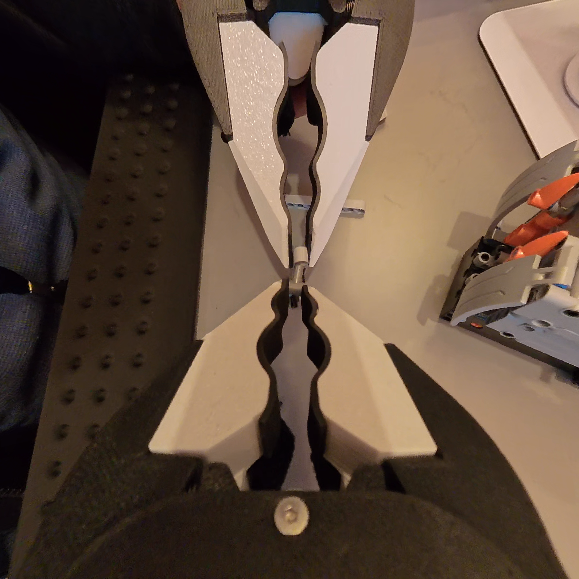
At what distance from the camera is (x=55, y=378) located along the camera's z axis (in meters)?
0.194

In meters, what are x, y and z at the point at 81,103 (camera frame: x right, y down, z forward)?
(-0.206, -0.180, 0.314)

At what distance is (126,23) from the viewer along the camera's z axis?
24.6cm

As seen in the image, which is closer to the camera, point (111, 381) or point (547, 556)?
point (547, 556)

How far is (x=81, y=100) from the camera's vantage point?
12.30 inches

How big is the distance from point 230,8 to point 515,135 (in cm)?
24.7

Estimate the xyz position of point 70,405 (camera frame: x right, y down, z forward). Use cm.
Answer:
(-14.1, 7.7, 18.7)

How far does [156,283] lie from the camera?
0.698 ft

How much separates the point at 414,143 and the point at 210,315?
0.733ft

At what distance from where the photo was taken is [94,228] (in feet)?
0.770

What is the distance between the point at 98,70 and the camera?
0.954 feet

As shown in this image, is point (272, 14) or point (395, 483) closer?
point (395, 483)

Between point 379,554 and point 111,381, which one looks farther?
point 111,381

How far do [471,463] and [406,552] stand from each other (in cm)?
2.6

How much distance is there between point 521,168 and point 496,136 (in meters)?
0.036

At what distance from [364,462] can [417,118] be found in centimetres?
29.4

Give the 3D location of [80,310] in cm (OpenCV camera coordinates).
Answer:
(-14.8, 1.7, 21.1)

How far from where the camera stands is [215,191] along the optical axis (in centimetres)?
26.1

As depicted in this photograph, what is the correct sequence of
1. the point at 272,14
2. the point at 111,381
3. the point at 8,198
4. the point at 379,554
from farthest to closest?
the point at 8,198, the point at 111,381, the point at 272,14, the point at 379,554

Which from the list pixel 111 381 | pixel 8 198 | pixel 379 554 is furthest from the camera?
pixel 8 198

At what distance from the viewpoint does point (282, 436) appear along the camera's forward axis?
0.609ft

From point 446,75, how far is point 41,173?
14.01 inches

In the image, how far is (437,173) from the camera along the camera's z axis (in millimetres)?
247
